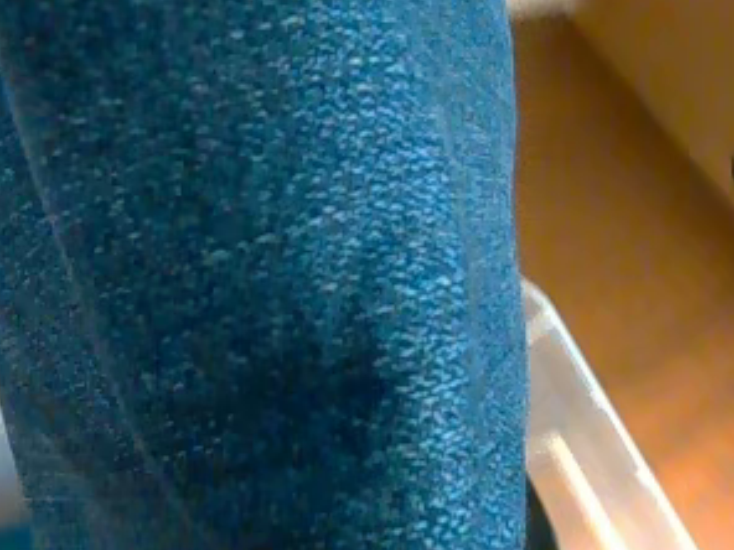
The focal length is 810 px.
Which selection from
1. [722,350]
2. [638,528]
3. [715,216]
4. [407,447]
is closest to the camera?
[407,447]

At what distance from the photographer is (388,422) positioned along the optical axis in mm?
71

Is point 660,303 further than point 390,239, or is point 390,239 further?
point 660,303

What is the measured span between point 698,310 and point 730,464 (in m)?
0.160

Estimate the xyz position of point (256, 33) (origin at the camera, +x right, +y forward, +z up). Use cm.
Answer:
(-1.0, 7.3, 2.2)

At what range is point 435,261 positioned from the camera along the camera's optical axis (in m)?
0.074

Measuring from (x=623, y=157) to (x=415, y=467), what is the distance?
2.794ft

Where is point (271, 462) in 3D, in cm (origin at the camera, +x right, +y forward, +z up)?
(-0.9, 7.3, -1.7)

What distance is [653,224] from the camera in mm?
820

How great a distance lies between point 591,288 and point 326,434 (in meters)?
0.687

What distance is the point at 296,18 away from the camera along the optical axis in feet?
0.241

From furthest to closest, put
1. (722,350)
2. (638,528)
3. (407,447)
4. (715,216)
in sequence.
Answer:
1. (715,216)
2. (722,350)
3. (638,528)
4. (407,447)

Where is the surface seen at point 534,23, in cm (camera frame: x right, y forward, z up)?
(19.6, 94.2, 29.4)

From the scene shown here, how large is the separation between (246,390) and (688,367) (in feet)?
2.356

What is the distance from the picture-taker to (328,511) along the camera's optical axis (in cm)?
7.1

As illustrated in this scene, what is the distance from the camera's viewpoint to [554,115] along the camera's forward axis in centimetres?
85.5

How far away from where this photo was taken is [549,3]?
0.970m

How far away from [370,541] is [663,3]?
3.158ft

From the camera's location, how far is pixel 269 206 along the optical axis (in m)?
0.073

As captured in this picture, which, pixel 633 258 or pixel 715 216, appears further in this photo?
pixel 715 216

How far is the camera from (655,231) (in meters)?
0.816

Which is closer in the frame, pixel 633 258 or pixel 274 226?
pixel 274 226

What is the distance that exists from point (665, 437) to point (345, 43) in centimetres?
65.9
